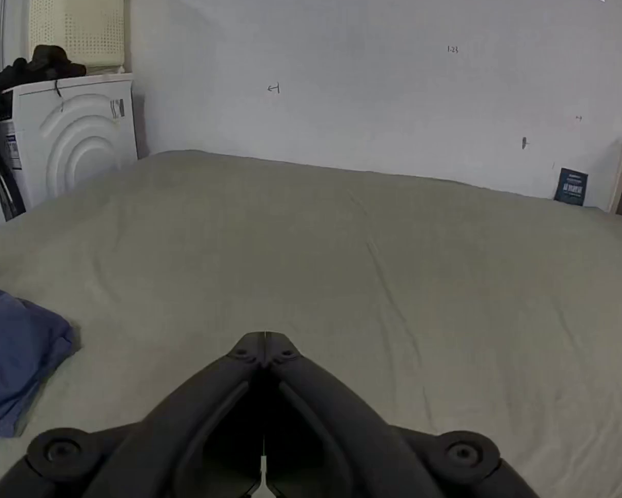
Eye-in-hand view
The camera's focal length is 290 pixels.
**Question:** What's the depth to the point at <449, 163>? A rough figure will do. Reply in plain English.
**Answer:** The camera is separated from the point at <449, 163> by 38 in.

**Question:** What is the distance between the point at <410, 95> and the point at <449, 163>, measured point to point? A rough figure will do. Reply in plain English.
**Answer:** The straight-line distance between the point at <410, 95> and the point at <449, 163> is 11 in.

**Question:** Please report the distance between the lens and the point at <410, 95>. A rough figure will do. Reply in plain English.
**Answer:** The point at <410, 95> appears at a camera distance of 35 in.

**Question:** Report the depth value at the point at <163, 138>. A rough figure will do. Reply in plain English.
**Answer:** From the lens, the point at <163, 138> is about 44 in away.

**Question:** I want to know how far the point at <108, 176> is from the camera. A rough figure will do. Reply in plain English.
**Answer:** The estimated depth of the point at <108, 176> from the camera is 29 in.

**Question:** Depth of the point at <98, 114> from the viewer? A rough figure will do. Reply in plain English.
**Answer:** The point at <98, 114> has a depth from the camera of 30 in.

**Question:** How far does the point at <271, 165> lie from the point of view of this shot? A rough figure will do. Reply in plain English.
**Answer:** The point at <271, 165> lies at roughly 38 in from the camera.

